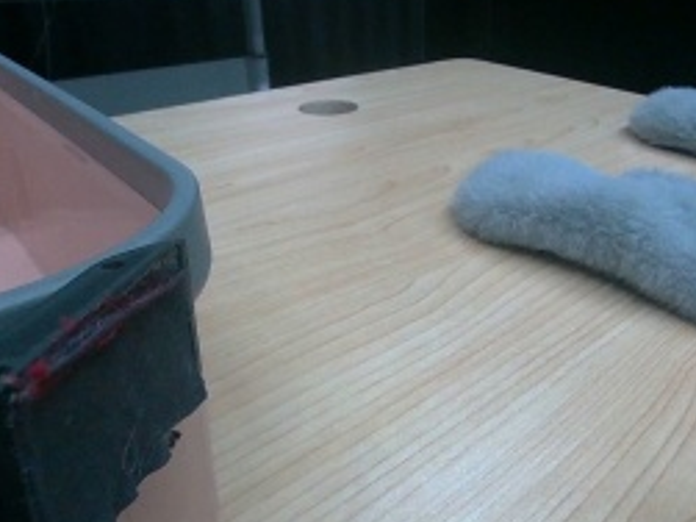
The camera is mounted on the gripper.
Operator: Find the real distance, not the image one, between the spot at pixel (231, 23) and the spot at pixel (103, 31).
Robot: 239 mm
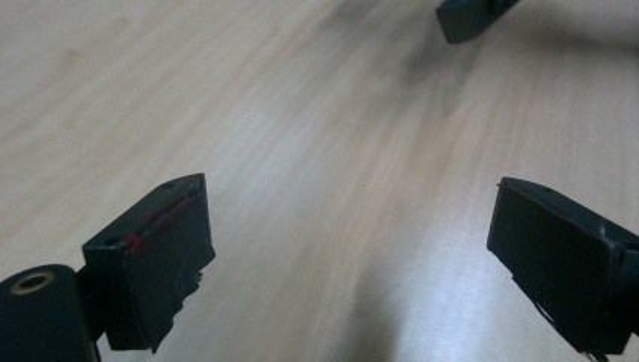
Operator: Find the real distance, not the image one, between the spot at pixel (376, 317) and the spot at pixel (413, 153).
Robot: 89 mm
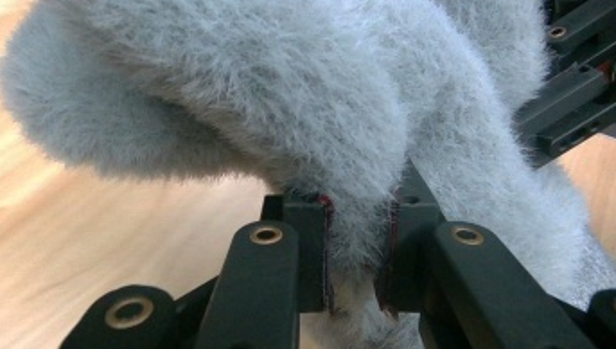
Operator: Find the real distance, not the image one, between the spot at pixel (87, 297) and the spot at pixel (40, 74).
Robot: 176 mm
